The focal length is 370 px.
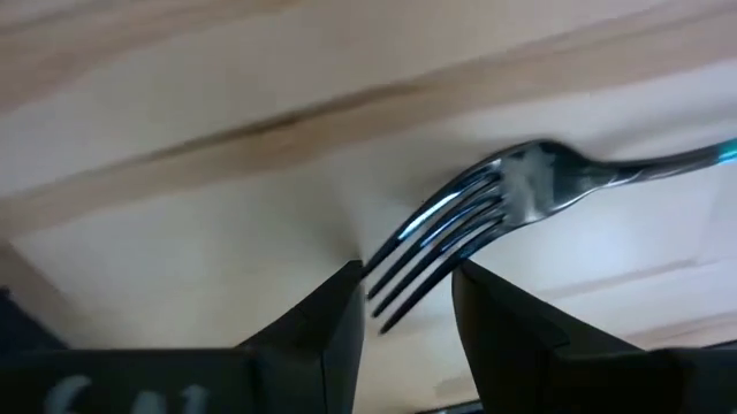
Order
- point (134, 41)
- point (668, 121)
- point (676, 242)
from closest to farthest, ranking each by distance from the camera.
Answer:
point (134, 41), point (668, 121), point (676, 242)

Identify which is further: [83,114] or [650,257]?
[650,257]

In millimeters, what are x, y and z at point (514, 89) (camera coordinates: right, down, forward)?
(34, -29, 89)

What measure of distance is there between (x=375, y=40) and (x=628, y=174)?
0.079 m

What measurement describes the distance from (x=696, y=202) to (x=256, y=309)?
147 millimetres

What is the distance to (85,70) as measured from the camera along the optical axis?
0.078 metres

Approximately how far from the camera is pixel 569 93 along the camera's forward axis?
91mm

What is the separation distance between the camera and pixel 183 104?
0.276 feet

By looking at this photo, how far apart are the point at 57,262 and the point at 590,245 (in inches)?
6.50

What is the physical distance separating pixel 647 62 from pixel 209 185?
112 millimetres

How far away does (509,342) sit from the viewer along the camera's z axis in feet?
0.231

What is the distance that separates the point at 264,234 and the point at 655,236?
5.00 inches

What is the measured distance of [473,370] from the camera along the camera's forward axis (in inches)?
3.54

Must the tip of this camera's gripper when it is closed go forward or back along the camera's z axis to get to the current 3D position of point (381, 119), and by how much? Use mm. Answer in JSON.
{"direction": "back", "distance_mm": 19}

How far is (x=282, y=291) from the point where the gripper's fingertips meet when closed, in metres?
0.043

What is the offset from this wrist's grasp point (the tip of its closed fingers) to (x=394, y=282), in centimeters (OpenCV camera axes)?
(-0.3, 0.4, 1.2)

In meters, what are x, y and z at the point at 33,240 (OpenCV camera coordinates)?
(-0.094, 0.008, 0.103)

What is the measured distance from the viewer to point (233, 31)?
76 mm

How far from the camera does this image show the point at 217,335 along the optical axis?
0.135 metres

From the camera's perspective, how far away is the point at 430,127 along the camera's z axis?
0.092 meters

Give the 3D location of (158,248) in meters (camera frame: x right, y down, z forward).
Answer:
(-0.063, 0.011, 0.109)

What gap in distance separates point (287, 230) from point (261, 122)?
3.4cm

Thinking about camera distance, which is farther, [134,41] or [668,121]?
[668,121]

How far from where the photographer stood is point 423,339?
146 mm

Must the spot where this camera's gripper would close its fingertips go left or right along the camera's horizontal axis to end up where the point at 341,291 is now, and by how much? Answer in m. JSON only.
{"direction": "left", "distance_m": 0.017}

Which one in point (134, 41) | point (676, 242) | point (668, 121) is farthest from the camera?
point (676, 242)

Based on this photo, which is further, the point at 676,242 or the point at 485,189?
the point at 676,242
